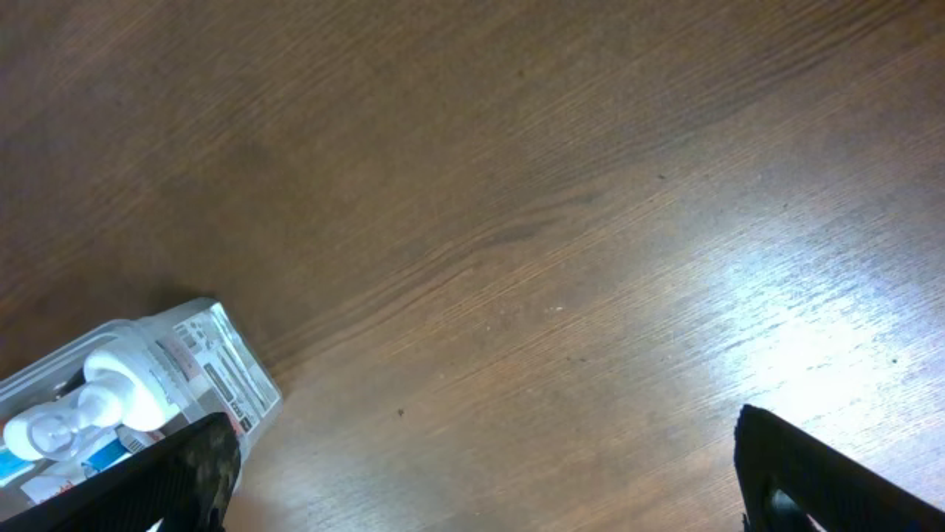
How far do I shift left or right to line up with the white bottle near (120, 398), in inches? left: 8.2
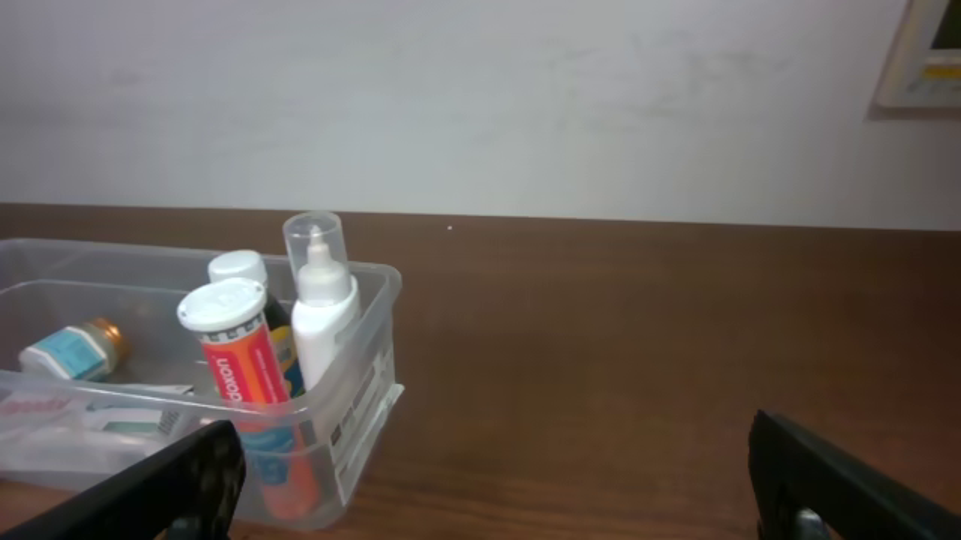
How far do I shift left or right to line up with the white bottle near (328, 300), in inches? left: 3.3
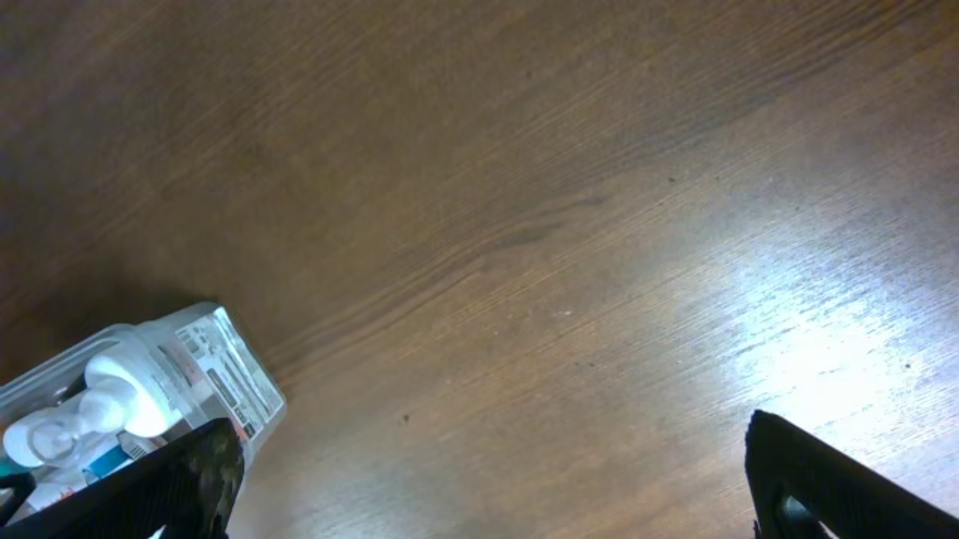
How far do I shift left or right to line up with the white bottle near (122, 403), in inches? left: 8.2
